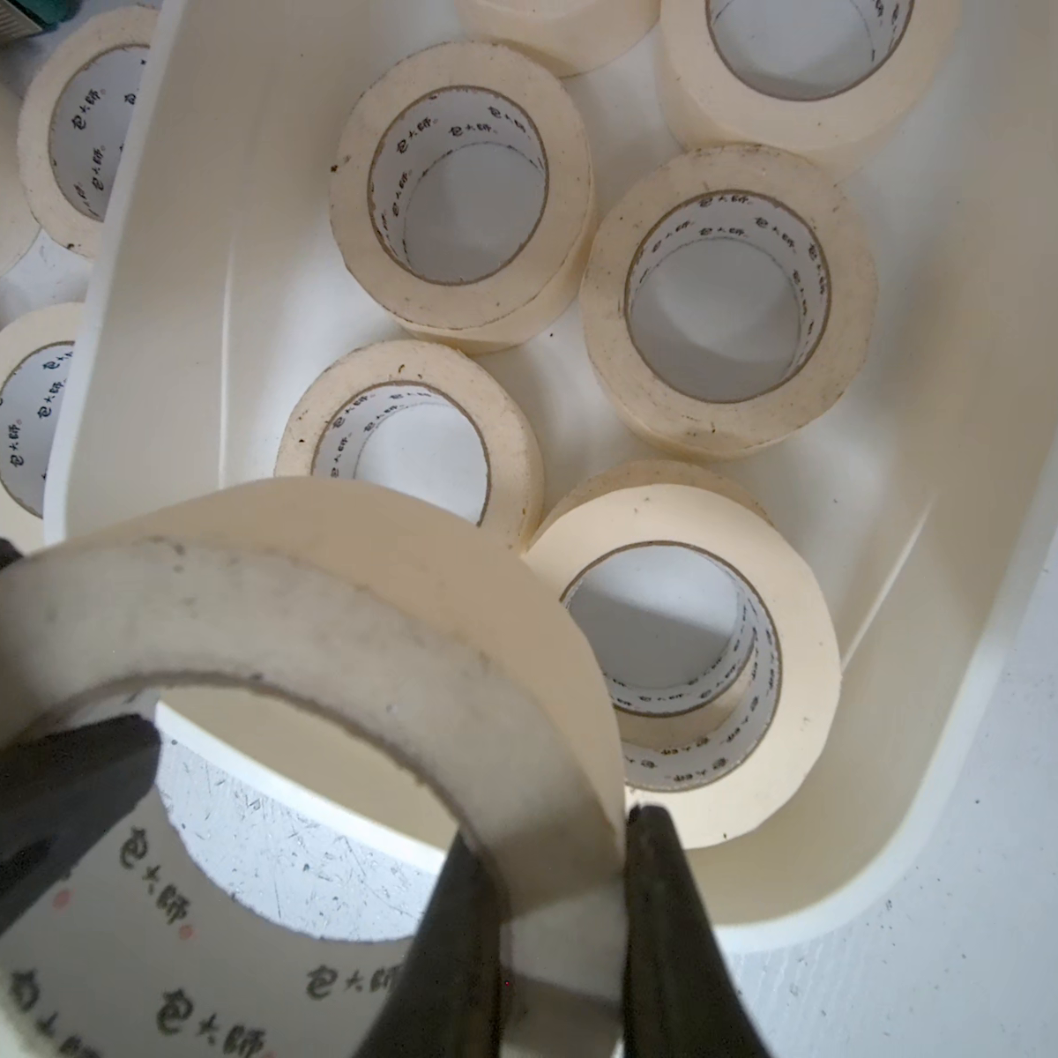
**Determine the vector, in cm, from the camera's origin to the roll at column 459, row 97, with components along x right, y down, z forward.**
(-3.8, -17.3, 26.0)

